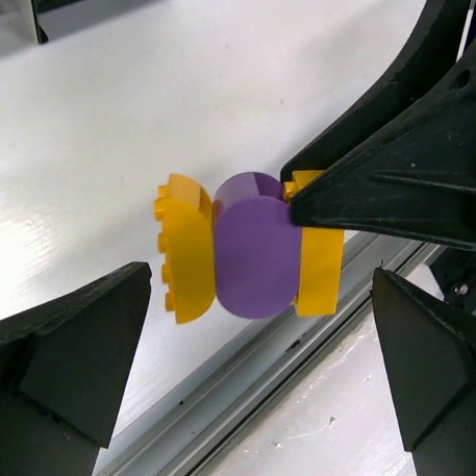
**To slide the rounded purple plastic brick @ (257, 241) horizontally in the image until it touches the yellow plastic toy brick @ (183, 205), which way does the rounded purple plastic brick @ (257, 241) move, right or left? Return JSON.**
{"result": "left"}

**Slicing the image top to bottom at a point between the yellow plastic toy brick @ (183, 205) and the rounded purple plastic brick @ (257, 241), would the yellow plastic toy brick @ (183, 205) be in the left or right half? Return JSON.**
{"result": "left"}

